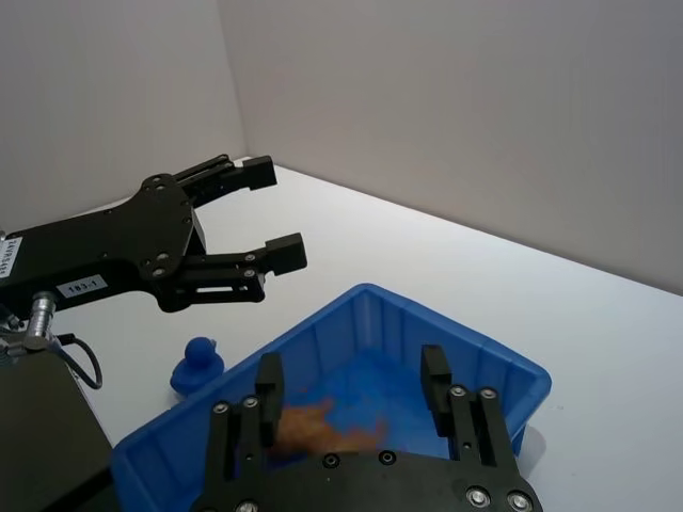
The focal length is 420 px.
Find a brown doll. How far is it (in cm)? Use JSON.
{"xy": [321, 428], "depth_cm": 31.5}
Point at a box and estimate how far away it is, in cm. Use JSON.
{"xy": [480, 357], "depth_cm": 31.5}
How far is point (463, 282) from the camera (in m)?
0.497
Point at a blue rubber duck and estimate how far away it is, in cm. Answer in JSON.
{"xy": [200, 357], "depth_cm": 37.6}
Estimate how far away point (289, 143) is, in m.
0.841
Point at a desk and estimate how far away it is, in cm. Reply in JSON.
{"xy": [448, 268], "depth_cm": 52.2}
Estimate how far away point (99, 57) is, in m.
0.709
